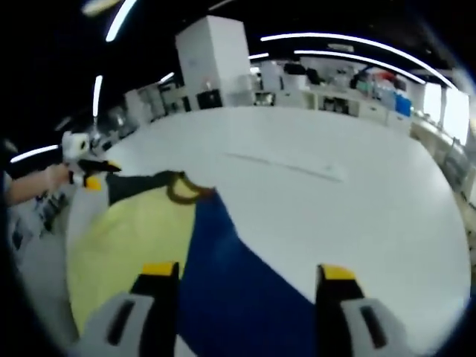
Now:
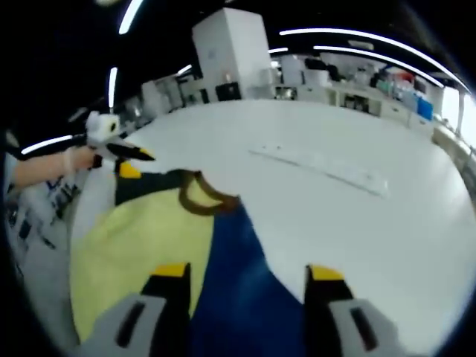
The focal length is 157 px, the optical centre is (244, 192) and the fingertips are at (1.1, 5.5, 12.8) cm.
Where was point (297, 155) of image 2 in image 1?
[275, 156]
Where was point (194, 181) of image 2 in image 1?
[179, 180]
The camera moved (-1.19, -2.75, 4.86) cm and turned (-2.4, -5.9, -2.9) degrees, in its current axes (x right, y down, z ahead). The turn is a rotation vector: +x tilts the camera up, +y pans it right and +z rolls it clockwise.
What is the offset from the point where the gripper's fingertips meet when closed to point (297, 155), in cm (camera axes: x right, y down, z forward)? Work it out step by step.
Same point in image 1: (275, 156)
Lens distortion: too large to triangulate
Depth ≈ 30.6 cm
Right of the camera ≈ 11.0 cm
Down from the camera ≈ -7.5 cm
From the fingertips = (right, down, depth) - fingertips = (11.0, -7.5, 30.6) - (1.1, 5.5, 12.8) = (9.9, -13.0, 17.8) cm
Would closing now pinch that exact spot? no
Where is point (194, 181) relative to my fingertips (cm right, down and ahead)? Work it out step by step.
Same point in image 1: (179, 180)
Lens distortion: too large to triangulate
Depth ≈ 29.0 cm
Right of the camera ≈ -9.7 cm
Down from the camera ≈ -2.0 cm
From the fingertips = (right, down, depth) - fingertips = (-9.7, -2.0, 29.0) - (1.1, 5.5, 12.8) = (-10.8, -7.5, 16.2) cm
Would closing now pinch that exact spot? no
